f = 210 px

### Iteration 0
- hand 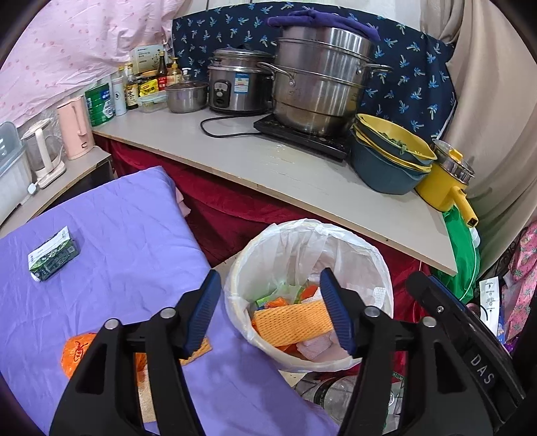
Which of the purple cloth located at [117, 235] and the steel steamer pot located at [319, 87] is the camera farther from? The steel steamer pot

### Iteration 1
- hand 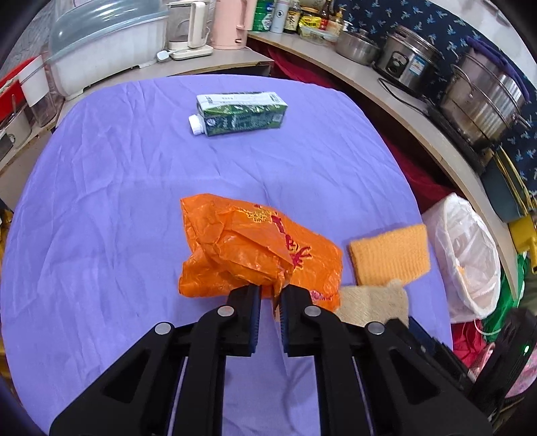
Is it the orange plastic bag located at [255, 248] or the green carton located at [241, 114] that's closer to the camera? The orange plastic bag
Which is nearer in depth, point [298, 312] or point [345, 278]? Point [298, 312]
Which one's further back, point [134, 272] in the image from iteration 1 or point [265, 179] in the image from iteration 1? Point [265, 179] in the image from iteration 1
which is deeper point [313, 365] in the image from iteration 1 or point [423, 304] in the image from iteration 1 Point [423, 304] in the image from iteration 1
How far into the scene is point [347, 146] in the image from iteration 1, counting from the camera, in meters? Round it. Around 0.31 metres
